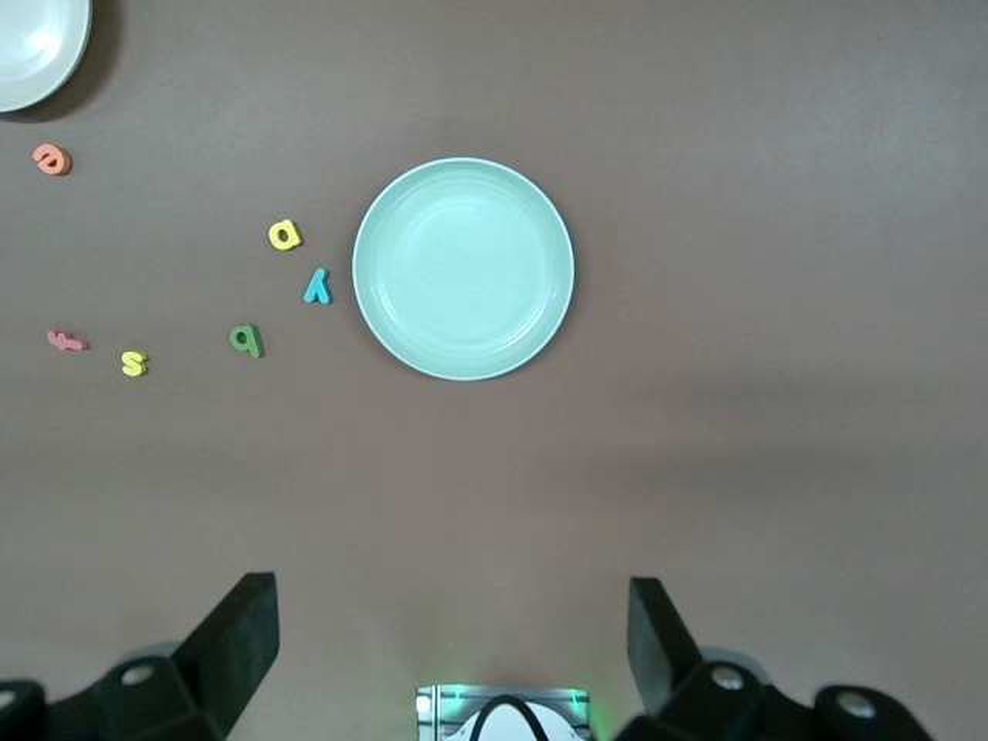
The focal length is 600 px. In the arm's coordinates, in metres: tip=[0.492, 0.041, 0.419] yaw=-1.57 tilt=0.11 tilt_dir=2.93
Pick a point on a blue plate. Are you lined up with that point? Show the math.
Blue plate: pixel (465, 250)
Going straight down, the gripper lands at: (492, 339)
Gap right in the picture ≈ -0.024 m
Gap up in the picture ≈ 0.084 m
Picture right, in the arm's axes = (cos(yaw), sin(yaw)) = (cos(-1.57), sin(-1.57)) = (0.001, -1.000)
Picture up, in the arm's axes = (-sin(yaw), cos(yaw)) = (1.000, 0.001)
Move = gap right × picture right + gap up × picture up = -0.024 × (0.001, -1.000) + 0.084 × (1.000, 0.001) = (0.084, 0.024) m
Target = tip + move = (0.492, 0.041) + (0.084, 0.024) = (0.576, 0.065) m
Length of the move = √(0.084² + 0.024²) = 0.087 m
Lined up (within 0.02 m)? 0.087 ≥ 0.02, so no
